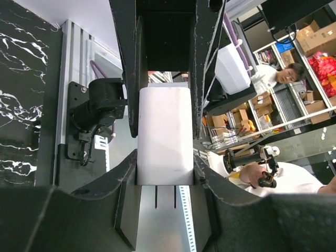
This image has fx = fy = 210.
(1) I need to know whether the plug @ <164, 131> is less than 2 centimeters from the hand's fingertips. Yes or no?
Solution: no
